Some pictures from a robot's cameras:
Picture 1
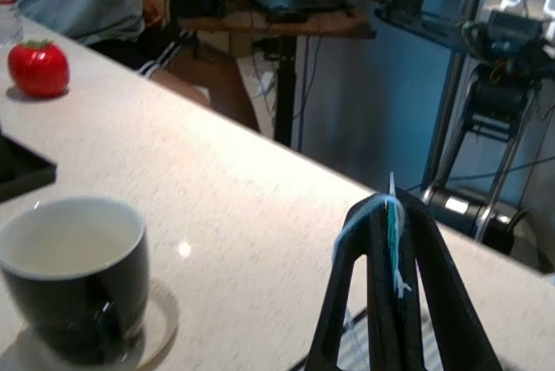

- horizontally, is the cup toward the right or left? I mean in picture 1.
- Left
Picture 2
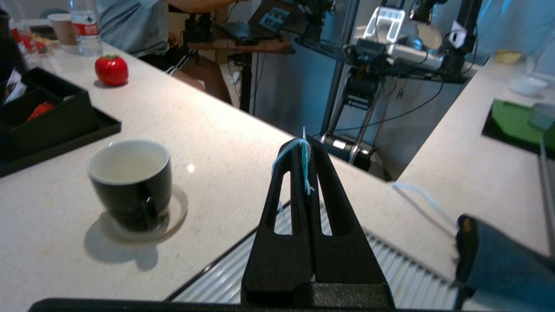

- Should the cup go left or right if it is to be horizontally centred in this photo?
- Right
